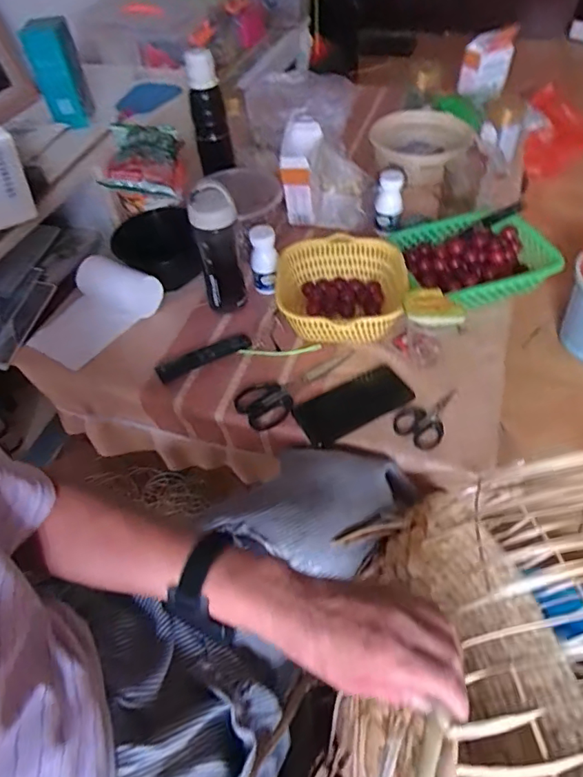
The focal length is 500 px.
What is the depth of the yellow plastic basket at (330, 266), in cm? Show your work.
Edges: (274, 289), (409, 289)
Real size across the view ≈ 21.4 cm
Size in the image = 409 − 274 = 135 px
Distance from the camera = focal length × real size ÷ size in the image = 500 × 21.4 ÷ 135 = 79.3 cm
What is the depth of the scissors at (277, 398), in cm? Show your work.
Edges: (234, 397), (352, 356)
Real size across the view ≈ 18.2 cm
Size in the image = √((352 − 234)² + (397 − 356)²) = 125 px
Distance from the camera = focal length × real size ÷ size in the image = 500 × 18.2 ÷ 125 = 72.8 cm
